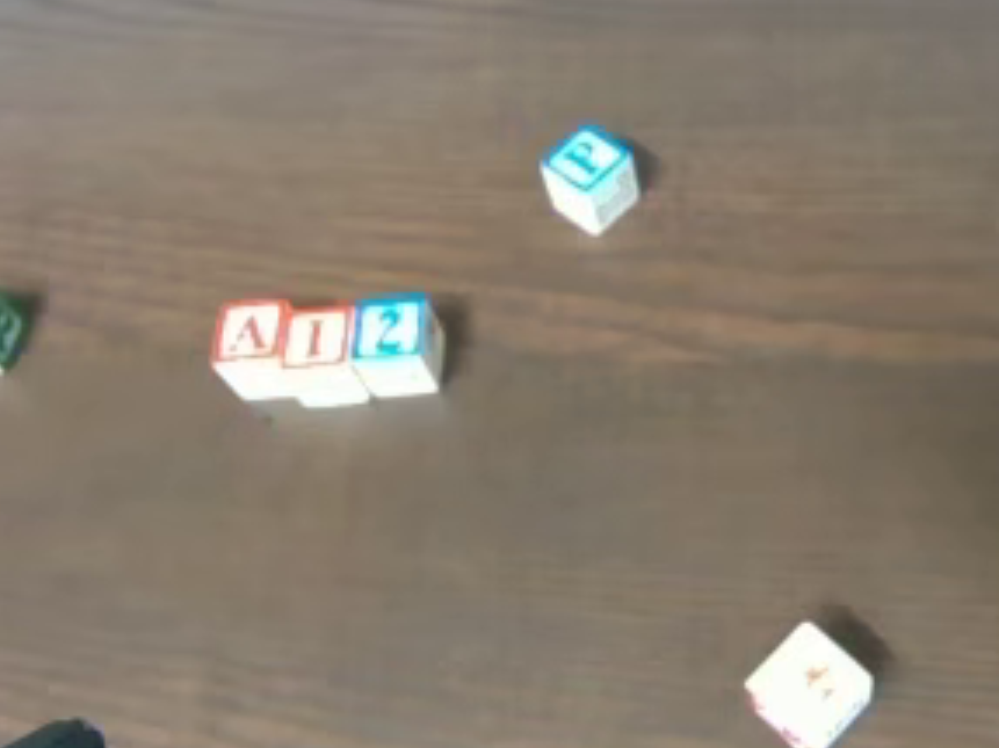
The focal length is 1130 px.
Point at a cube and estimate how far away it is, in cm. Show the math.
Position in the image: (586, 168)
Edge pixels: (559, 206), (628, 147)
Size in pixels = sqrt((628 - 559)^2 + (206 - 147)^2) = 91 px
Real size: about 3.9 cm
Distance = focal length * real size / size in pixels = 1130 * 3.9 / 91 = 48.4 cm
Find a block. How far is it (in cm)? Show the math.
Position in the image: (812, 687)
Edge pixels: (773, 653), (847, 726)
Size in pixels = sqrt((847 - 773)^2 + (726 - 653)^2) = 104 px
Real size: about 3.3 cm
Distance = focal length * real size / size in pixels = 1130 * 3.3 / 104 = 35.9 cm
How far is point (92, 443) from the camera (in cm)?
49.0
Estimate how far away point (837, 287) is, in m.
0.48
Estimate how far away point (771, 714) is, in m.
0.38
